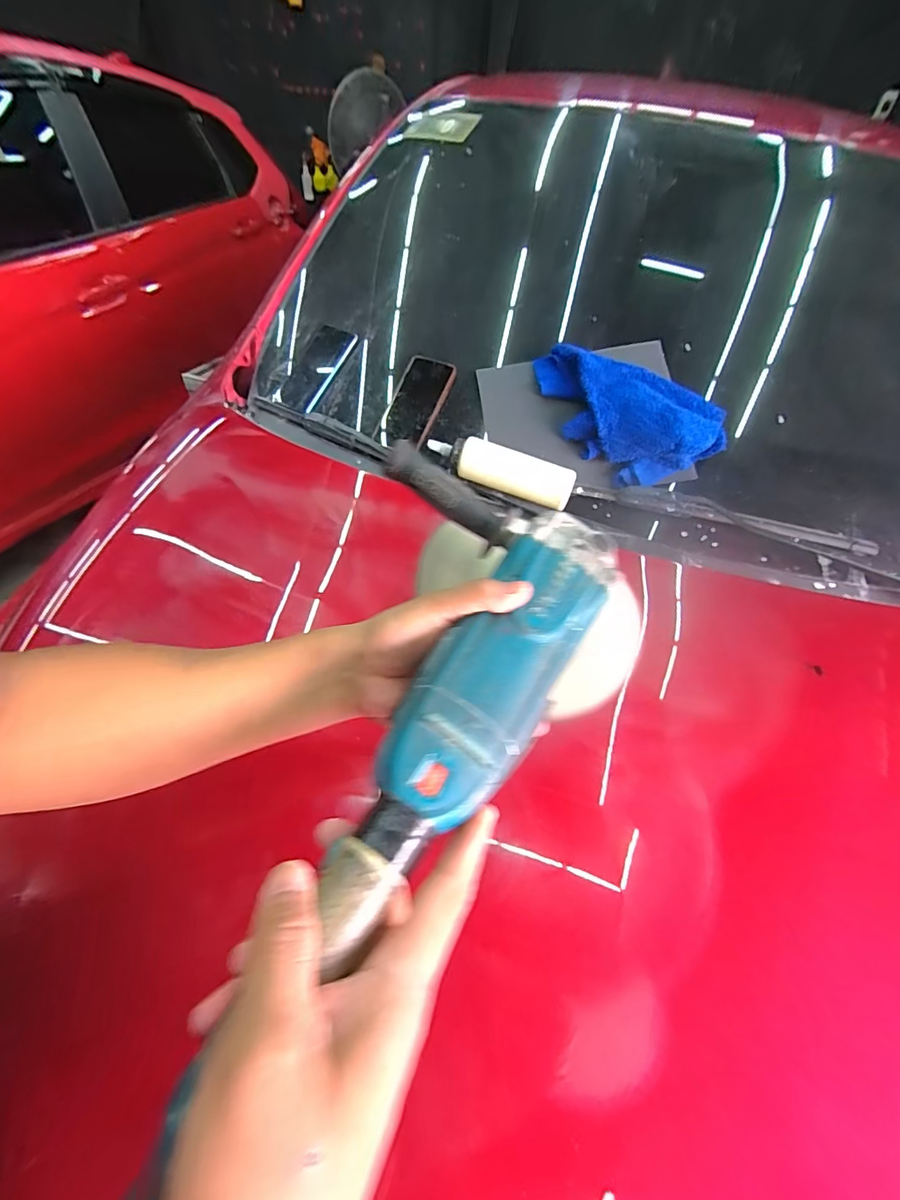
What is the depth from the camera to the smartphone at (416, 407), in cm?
67.9
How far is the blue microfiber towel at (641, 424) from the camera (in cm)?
62.7
